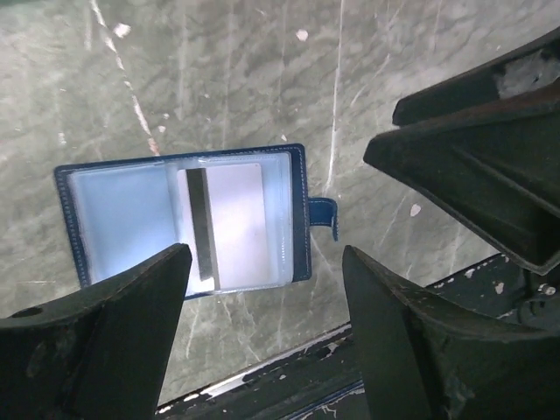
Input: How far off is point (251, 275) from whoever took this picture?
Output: 9.8 in.
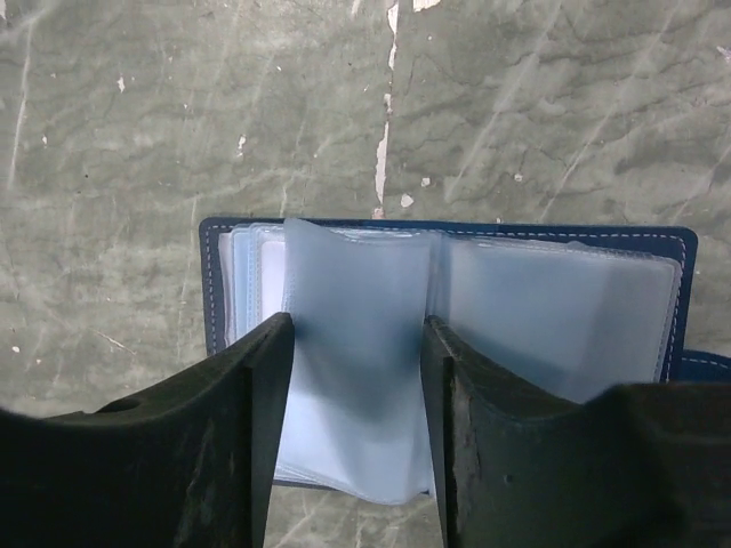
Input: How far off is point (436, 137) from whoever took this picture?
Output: 5.6 in.
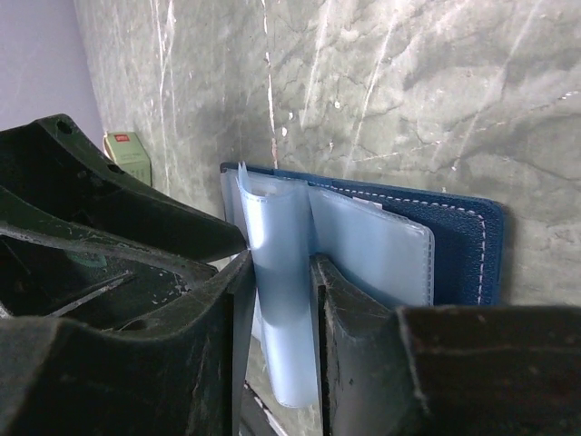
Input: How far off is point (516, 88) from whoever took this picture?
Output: 3.1 in.
